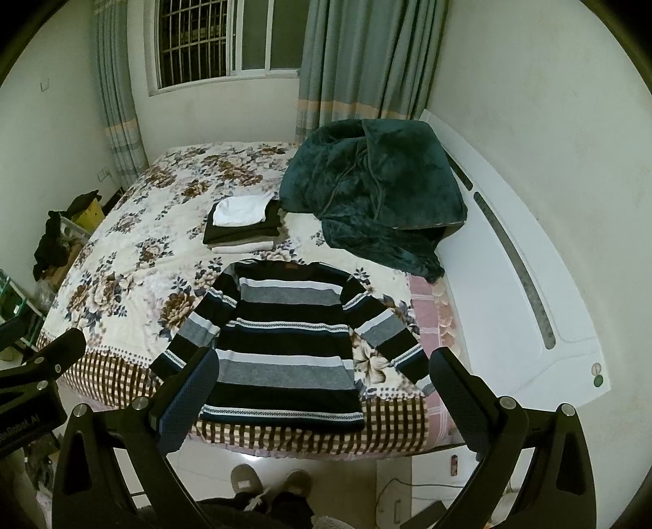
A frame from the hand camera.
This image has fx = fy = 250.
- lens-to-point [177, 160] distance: 135.1 centimetres
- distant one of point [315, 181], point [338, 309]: point [315, 181]
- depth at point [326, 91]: 134.5 centimetres
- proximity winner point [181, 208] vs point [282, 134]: point [181, 208]
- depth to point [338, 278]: 90.2 centimetres
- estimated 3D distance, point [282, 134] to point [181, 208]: 103.4 centimetres
